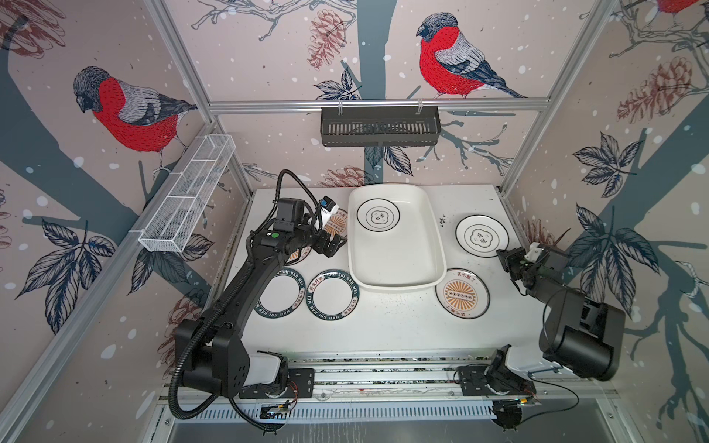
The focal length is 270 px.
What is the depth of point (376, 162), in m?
1.18
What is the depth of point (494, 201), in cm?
120.4
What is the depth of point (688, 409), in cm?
56.3
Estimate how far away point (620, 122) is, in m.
0.68
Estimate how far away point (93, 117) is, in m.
0.58
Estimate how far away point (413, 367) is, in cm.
78.0
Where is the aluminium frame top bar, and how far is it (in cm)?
(509, 104), 94.0 cm
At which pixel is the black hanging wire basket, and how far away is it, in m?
(339, 127), 0.956 m
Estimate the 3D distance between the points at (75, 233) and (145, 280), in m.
0.21
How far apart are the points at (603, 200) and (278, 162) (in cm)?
112.3
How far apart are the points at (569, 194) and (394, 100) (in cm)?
66.2
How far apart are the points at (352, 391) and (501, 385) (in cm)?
39.1
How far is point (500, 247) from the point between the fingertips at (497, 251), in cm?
1.9
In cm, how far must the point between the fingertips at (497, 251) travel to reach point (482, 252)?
5.0
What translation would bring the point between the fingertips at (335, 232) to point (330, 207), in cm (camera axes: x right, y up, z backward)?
-0.2, 7.6, 11.5
